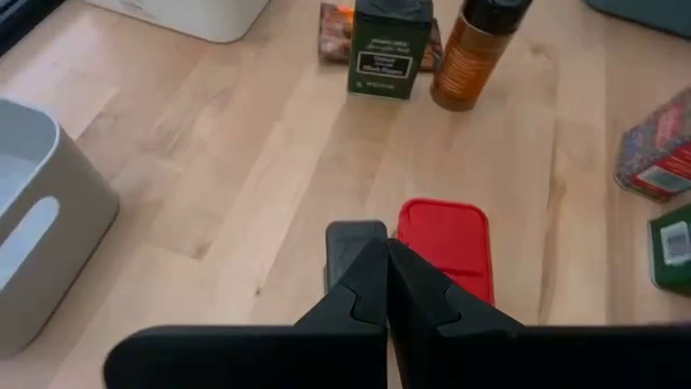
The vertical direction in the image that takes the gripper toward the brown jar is up.
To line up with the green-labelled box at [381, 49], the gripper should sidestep right.
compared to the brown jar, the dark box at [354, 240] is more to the left in this shot.
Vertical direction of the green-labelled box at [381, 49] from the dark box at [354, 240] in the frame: up
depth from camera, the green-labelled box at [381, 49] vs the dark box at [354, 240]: farther
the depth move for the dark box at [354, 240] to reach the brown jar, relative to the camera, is farther
